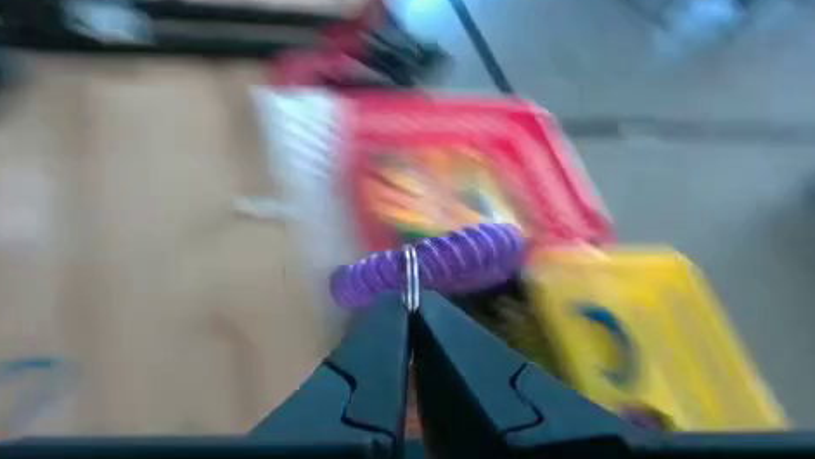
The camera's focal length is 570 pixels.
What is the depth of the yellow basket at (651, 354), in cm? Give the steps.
True size ≈ 10.0 cm
Opposite edges: (657, 248), (657, 416)
Apparent size = 416 - 248 = 168 px
Depth = focal length × true size / apparent size = 570 × 10.0 / 168 = 33.9 cm
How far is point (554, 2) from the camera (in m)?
2.67
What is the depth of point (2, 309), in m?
0.39
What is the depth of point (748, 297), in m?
1.97
